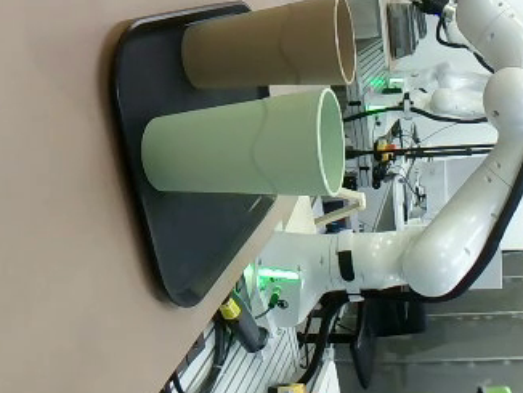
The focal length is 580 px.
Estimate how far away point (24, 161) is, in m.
0.337
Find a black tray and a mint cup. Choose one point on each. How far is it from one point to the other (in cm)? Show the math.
Black tray: pixel (194, 231), depth ≈ 59.8 cm
Mint cup: pixel (279, 143), depth ≈ 41.6 cm
Offset across the image ≈ 12.5 cm
Depth offset = 59.8 − 41.6 = 18.2 cm
Straight-line distance = √(offset across the image² + depth offset²) = √(12.5² + 18.2²) = 22.1 cm
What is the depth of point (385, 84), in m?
2.829
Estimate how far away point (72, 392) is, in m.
0.366
